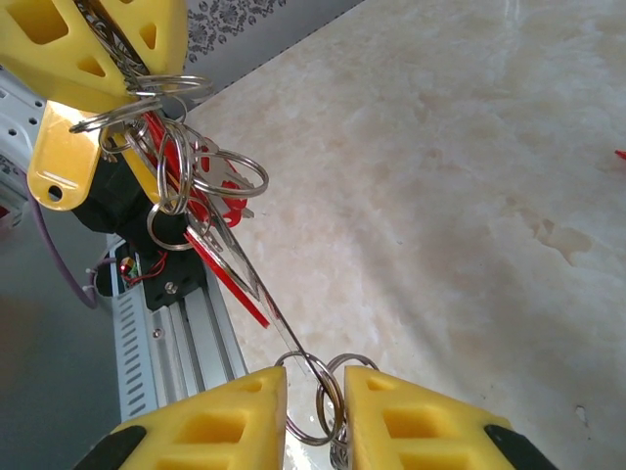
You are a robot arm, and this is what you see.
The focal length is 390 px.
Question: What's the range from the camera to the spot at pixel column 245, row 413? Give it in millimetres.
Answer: approx. 69 mm

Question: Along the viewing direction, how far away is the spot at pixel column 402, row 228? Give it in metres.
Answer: approx. 0.360 m

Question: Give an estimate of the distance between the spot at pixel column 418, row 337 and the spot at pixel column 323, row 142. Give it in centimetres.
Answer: approx. 26.7 cm

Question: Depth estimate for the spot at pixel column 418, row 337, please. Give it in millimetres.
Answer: approx. 300 mm

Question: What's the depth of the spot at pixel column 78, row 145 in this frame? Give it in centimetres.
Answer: approx. 14.0 cm

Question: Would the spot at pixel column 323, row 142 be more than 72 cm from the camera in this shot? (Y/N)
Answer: N

